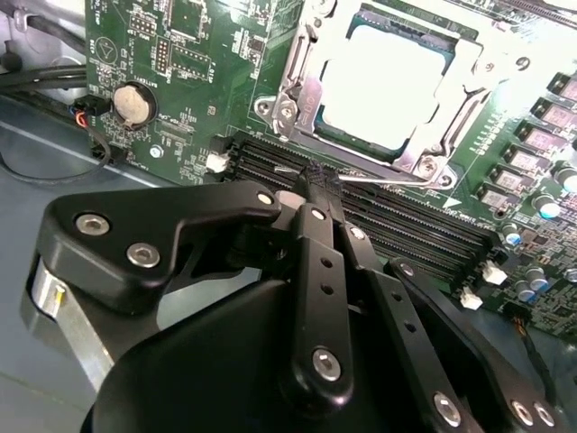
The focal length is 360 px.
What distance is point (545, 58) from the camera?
13.6 cm

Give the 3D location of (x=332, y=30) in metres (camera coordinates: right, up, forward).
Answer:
(0.018, 0.074, 0.143)

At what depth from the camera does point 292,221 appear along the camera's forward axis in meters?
0.117

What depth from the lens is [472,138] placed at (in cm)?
15.8

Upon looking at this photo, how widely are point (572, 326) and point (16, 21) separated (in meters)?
0.347

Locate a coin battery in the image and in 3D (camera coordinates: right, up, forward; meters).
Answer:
[132, 103], at (-0.080, 0.057, 0.183)

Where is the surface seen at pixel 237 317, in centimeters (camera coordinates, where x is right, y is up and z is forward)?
(-1.0, -2.1, 7.3)

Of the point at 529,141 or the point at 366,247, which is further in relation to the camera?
the point at 529,141

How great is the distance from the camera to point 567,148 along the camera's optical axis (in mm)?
151

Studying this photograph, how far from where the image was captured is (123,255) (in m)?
0.068

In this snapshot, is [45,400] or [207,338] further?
[45,400]

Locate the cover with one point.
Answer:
(302,86)

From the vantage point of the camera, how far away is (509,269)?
0.544 feet

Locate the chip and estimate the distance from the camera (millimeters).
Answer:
[383, 86], 149 millimeters

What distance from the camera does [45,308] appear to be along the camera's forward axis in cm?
7.3

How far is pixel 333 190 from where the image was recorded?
5.83 inches

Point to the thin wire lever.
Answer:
[366, 179]

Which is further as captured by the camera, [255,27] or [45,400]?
[255,27]

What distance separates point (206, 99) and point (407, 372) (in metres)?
0.154

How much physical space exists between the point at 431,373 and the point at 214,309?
0.045 metres
